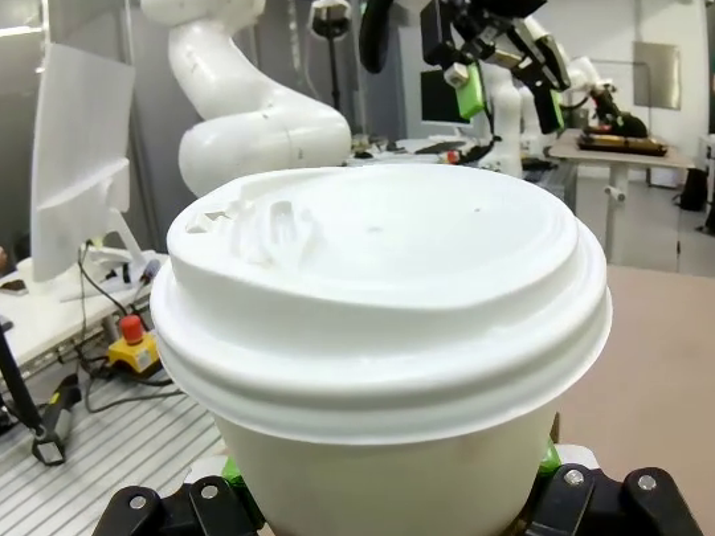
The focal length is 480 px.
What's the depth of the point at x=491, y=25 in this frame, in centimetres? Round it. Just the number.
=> 36
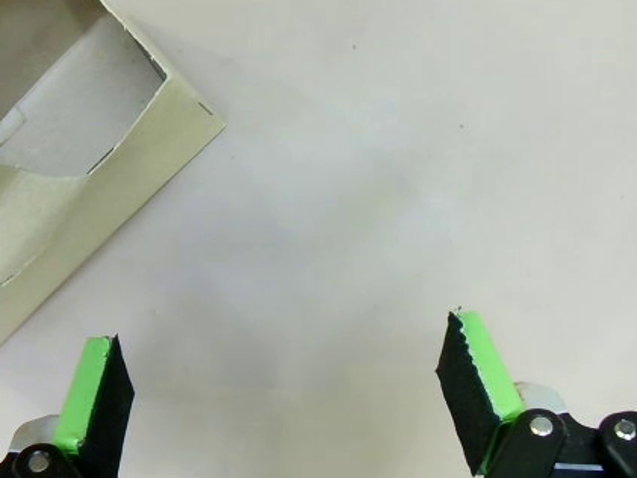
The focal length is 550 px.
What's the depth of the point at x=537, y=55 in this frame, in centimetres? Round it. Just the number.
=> 23
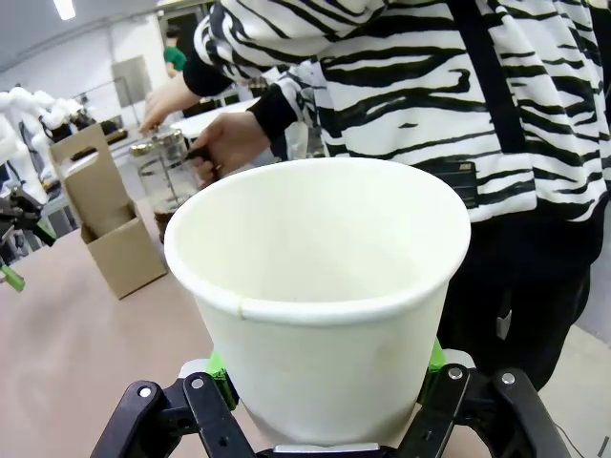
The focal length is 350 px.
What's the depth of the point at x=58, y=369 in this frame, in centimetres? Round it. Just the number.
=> 32
